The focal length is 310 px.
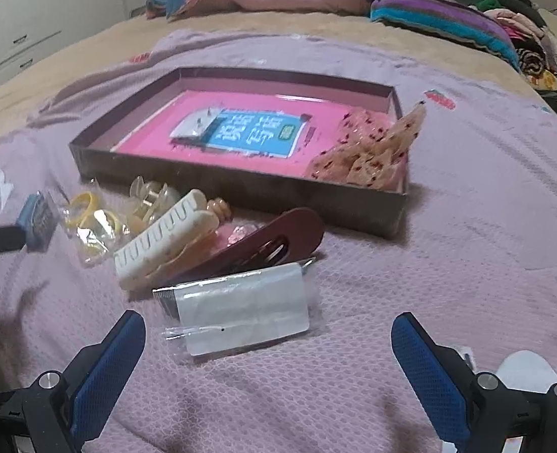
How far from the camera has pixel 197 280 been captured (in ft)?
0.55

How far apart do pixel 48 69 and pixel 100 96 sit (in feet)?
2.28

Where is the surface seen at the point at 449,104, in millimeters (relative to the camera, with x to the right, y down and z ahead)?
(264, -187, 396)

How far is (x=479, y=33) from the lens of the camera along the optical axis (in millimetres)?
807

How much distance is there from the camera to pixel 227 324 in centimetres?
15.7

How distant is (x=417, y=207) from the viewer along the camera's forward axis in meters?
0.24

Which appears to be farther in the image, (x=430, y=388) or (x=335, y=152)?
(x=335, y=152)

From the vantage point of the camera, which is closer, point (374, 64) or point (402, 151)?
point (402, 151)

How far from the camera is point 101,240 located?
21.1cm

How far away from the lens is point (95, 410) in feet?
0.20

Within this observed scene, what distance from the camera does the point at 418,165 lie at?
27.8 cm

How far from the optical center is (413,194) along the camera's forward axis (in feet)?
0.81

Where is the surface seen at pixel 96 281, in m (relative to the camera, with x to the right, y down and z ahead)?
(-0.126, 0.038, 0.186)

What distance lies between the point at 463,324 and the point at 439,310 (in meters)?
0.02

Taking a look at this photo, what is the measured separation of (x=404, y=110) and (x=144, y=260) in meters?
0.36

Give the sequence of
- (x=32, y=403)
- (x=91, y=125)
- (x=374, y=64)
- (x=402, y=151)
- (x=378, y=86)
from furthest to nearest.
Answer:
(x=374, y=64), (x=378, y=86), (x=91, y=125), (x=402, y=151), (x=32, y=403)

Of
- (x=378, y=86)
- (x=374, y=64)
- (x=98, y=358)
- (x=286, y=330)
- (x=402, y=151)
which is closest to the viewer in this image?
(x=98, y=358)

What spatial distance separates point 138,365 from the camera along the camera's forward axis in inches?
5.85

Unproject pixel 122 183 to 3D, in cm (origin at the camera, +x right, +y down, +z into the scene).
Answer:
(-14.1, -3.9, 25.3)

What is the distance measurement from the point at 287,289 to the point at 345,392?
6.4 centimetres

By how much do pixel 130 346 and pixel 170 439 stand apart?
7.3 centimetres

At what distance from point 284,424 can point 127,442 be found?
0.281 feet
